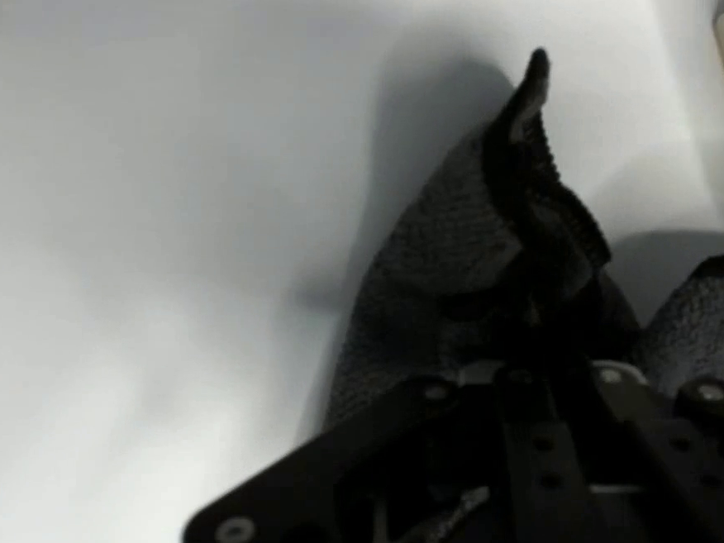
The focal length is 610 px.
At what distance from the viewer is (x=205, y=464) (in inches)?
6.61

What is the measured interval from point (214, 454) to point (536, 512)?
111 millimetres

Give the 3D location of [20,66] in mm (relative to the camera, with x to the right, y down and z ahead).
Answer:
(-82, -50, 156)

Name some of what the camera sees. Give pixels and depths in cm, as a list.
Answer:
- grey towel (428,257): 15.1 cm
- tabletop (89,231): 16.1 cm

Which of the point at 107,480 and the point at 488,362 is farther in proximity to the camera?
the point at 107,480

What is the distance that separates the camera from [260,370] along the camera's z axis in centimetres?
16.8

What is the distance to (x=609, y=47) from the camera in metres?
0.17

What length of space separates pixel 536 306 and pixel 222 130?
0.09m

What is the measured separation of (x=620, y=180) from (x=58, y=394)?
165 millimetres

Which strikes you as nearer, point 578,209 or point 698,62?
point 578,209

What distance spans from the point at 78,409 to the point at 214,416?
34 mm

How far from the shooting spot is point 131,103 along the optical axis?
0.523 ft

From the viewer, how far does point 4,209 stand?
0.16m

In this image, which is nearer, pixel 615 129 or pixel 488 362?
pixel 488 362

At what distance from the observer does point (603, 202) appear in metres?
0.17

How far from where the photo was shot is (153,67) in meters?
0.16

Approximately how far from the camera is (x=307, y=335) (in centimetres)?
16.8

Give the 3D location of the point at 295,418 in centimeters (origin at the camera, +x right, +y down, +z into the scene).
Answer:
(-1.8, 4.1, 16.9)
